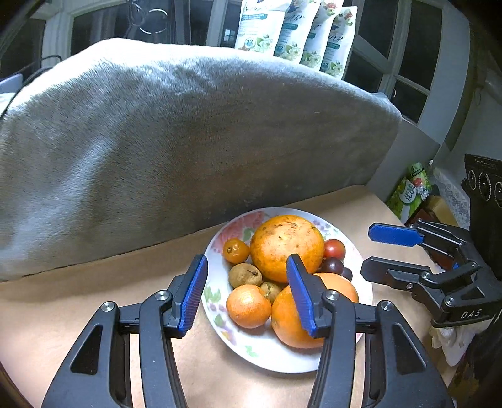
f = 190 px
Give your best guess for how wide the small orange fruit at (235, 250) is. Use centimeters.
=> About 2.5 cm
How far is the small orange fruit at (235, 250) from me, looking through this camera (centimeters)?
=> About 17.3 cm
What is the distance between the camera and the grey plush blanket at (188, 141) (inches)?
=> About 4.9 in
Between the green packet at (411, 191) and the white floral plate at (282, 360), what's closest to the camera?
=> The white floral plate
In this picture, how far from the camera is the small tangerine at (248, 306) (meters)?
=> About 0.129 m
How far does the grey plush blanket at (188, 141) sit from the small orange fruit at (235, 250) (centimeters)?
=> About 10.2 cm
